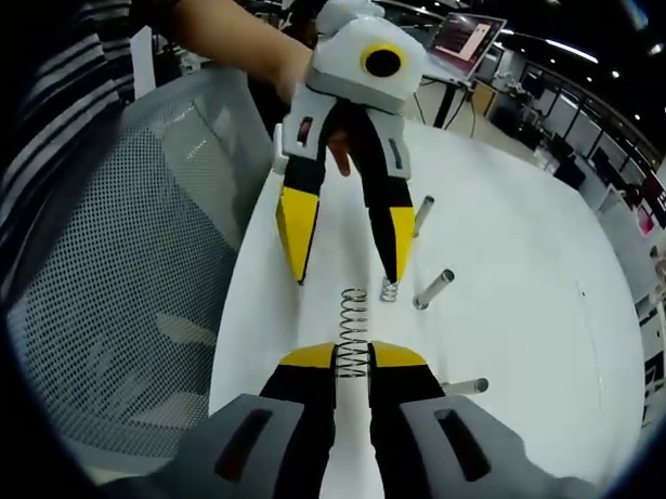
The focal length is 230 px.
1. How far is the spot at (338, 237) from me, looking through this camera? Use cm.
Its depth is about 25.2 cm.
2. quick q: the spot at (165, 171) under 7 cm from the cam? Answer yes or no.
no
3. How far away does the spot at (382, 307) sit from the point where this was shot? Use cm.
Its depth is about 20.7 cm.
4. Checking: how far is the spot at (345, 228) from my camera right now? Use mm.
The depth is 260 mm.
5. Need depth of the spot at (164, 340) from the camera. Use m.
0.154 m, roughly.
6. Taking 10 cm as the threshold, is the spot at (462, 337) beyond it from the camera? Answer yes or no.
yes
